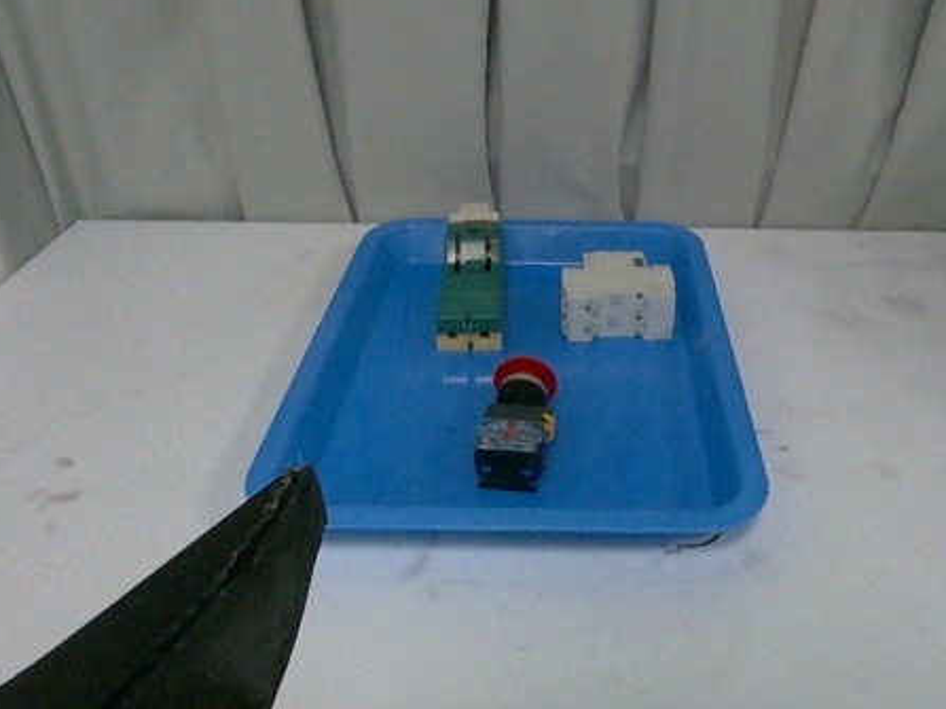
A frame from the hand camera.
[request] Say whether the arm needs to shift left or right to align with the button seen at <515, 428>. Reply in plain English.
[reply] It's left for the button seen at <515, 428>.
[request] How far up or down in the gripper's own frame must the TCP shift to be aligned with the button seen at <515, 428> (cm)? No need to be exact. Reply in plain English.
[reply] You'd move 22 cm down.
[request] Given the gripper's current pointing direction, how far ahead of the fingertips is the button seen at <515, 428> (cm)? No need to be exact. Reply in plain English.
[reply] 29 cm forward.
